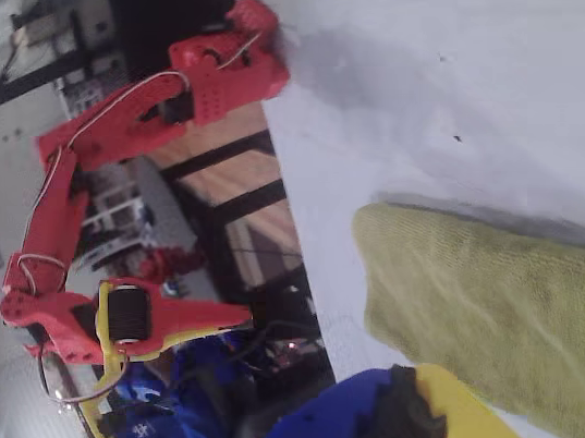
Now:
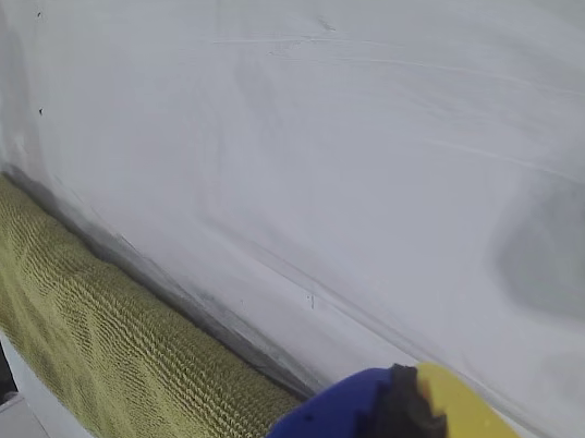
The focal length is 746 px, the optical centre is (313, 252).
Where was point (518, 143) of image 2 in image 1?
out of view
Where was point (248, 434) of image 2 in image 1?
out of view
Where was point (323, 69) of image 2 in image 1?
out of view
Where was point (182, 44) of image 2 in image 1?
out of view
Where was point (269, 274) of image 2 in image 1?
out of view
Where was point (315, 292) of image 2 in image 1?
out of view
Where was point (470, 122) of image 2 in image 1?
out of view
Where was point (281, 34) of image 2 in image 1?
out of view
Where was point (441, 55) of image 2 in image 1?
out of view
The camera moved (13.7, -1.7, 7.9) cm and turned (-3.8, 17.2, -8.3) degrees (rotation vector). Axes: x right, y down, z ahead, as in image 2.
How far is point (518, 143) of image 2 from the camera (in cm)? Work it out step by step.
Match in image 1: out of view, so can't triangulate
Depth by eye ≈ 15.5 cm
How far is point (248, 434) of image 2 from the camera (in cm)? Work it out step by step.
Match in image 1: out of view, so can't triangulate
Depth by eye ≈ 25.0 cm
